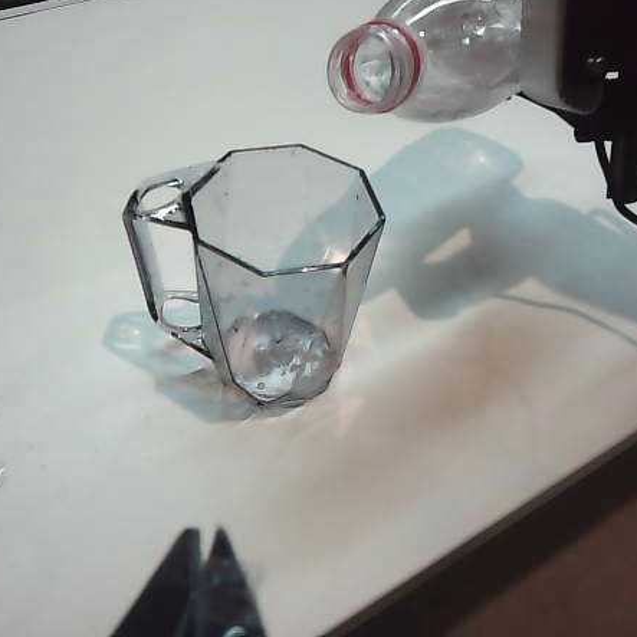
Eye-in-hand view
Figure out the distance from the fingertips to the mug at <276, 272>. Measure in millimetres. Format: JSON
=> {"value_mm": 156}
